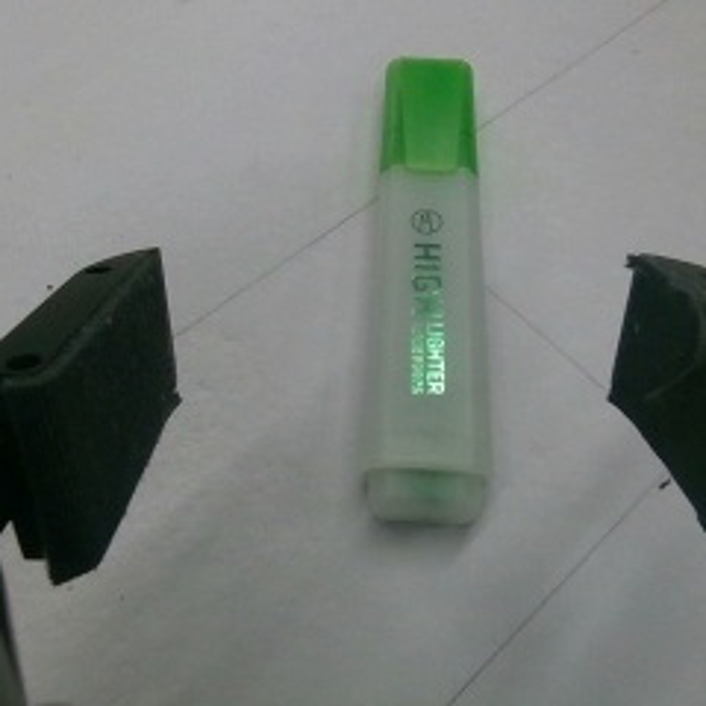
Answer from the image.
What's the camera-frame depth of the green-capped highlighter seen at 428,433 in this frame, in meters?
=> 0.122
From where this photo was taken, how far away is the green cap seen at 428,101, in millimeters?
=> 162
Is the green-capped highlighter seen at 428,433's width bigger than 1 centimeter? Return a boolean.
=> True
